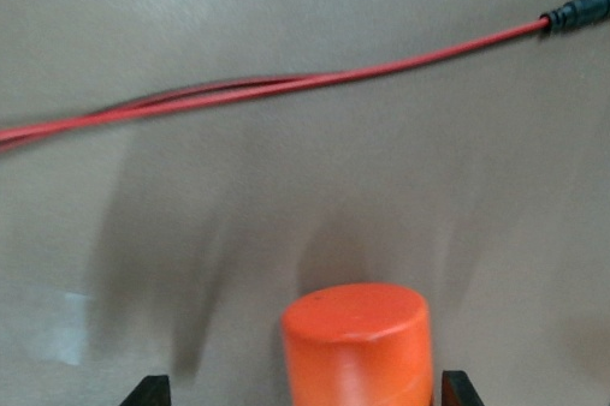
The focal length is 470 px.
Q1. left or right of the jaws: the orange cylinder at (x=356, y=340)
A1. Right.

